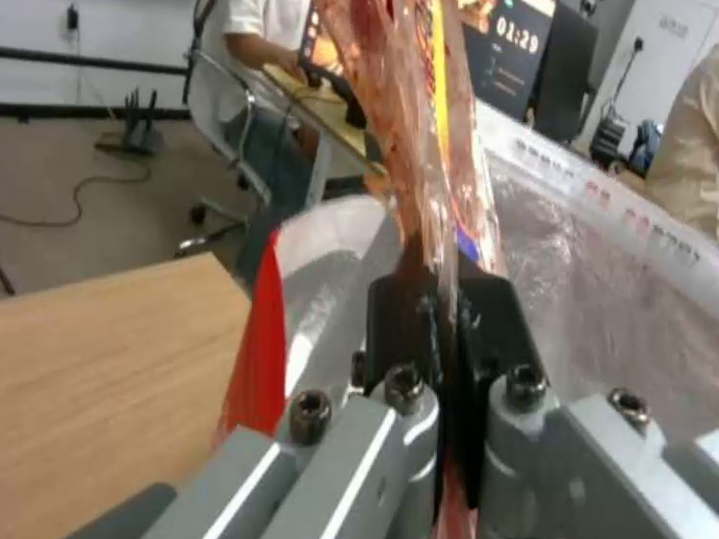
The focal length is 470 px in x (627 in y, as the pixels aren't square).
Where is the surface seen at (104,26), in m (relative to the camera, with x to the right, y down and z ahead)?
(-1.318, -0.945, 2.503)

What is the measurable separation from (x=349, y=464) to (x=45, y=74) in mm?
2869

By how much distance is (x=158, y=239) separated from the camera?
2.14 m

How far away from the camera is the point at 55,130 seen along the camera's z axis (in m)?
2.47

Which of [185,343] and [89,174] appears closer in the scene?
[185,343]

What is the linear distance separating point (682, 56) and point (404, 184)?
5134mm

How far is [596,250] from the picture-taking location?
0.36 metres

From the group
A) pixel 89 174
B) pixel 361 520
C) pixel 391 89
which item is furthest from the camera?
pixel 89 174

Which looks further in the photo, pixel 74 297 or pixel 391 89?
pixel 74 297

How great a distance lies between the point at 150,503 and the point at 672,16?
5140 millimetres

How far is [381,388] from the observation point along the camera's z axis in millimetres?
98

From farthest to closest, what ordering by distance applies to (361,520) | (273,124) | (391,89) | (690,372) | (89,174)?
(89,174), (273,124), (690,372), (391,89), (361,520)

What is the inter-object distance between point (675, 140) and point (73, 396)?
2.27 metres

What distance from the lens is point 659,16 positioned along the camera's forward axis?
4187 mm

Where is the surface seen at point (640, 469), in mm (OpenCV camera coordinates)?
(42, 23, 68)

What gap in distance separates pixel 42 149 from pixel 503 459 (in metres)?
2.73

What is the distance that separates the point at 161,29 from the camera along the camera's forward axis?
2701mm

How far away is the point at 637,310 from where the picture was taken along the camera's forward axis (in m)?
0.33

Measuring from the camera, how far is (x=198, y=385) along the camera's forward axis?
1.765 ft

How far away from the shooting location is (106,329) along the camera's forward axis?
21.34 inches

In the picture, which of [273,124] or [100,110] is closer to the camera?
[273,124]

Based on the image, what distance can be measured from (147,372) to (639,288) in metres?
0.48

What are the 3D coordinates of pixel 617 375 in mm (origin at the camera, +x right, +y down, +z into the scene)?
(187, 58, 328)
